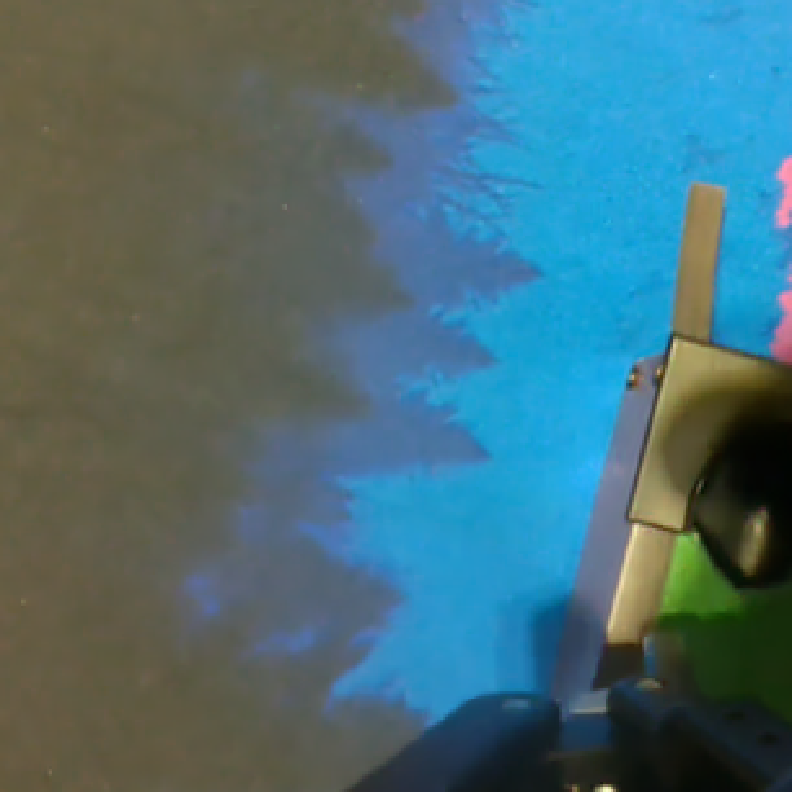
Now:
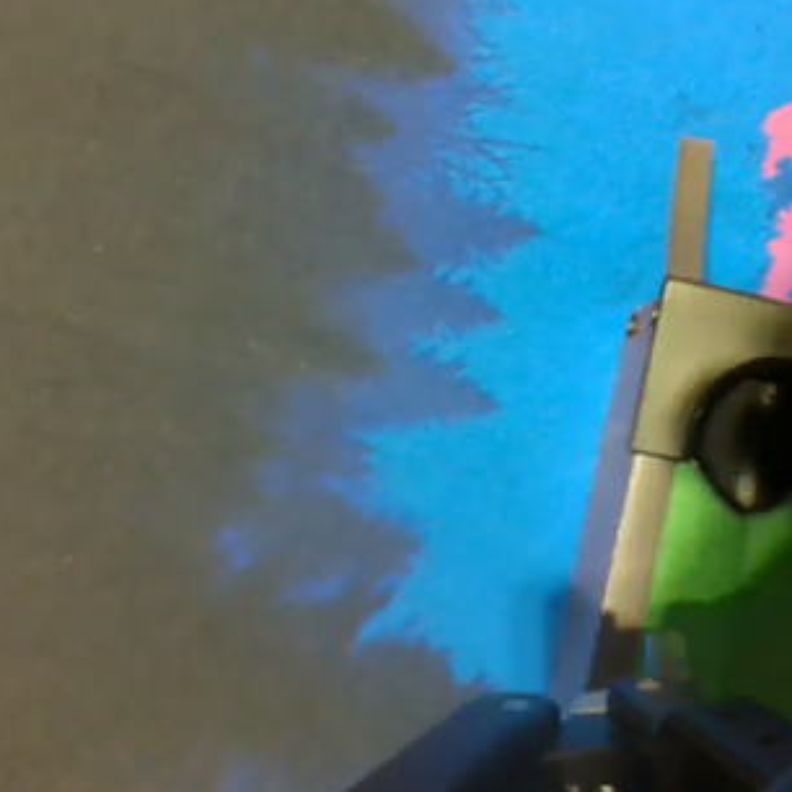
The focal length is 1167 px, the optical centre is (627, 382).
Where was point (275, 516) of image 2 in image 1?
[247, 563]
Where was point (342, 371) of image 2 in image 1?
[325, 412]
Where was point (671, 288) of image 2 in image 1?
[677, 347]
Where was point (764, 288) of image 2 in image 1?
[774, 343]
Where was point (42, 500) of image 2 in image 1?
[0, 538]
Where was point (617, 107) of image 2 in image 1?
[626, 146]
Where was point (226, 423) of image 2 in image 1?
[199, 462]
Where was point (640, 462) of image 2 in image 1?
[638, 531]
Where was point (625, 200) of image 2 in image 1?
[630, 244]
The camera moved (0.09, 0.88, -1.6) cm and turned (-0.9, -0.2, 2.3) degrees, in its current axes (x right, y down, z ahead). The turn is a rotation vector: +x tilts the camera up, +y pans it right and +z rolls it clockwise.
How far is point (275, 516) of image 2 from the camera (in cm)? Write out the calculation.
Same point in image 1: (247, 563)
Lens distortion: small
With the camera's turn undone = (247, 563) rotated by (0.9, 0.2, -2.3) degrees = (260, 559)
Parallax in y = 559 - 516 = 43 px
Pixels from centre = 559 - 382 = 177 px
Depth = (focal length × move down - pixels from centre × move ahead) / parallax = (1167 × 0.88 - 177 × (-1.6)) / 43 = (1026.96 - (-283.2)) / 43 = 1310.16 / 43 = 30.5 cm
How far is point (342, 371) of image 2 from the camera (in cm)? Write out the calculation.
Same point in image 1: (325, 412)
Lens distortion: small
With the camera's turn undone = (325, 412) rotated by (0.9, 0.2, -2.3) degrees = (331, 406)
Parallax in y = 406 - 371 = 35 px
Pixels from centre = 406 - 382 = 24 px
Depth = (focal length × move down - pixels from centre × move ahead) / parallax = (1167 × 0.88 - 24 × (-1.6)) / 35 = (1026.96 - (-38.4)) / 35 = 1065.36 / 35 = 30.4 cm
